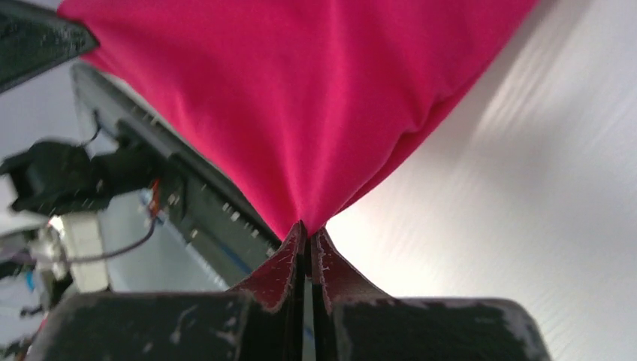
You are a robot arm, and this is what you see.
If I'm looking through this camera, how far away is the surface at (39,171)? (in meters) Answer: approximately 0.363 m
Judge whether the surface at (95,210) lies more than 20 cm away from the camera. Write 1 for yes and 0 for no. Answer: 1
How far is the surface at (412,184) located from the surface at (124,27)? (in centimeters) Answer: approximately 19.9 cm
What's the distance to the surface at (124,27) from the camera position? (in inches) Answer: approximately 7.4 in
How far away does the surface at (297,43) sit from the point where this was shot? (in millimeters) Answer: approximately 178 mm
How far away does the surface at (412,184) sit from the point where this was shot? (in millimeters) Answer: approximately 213 mm
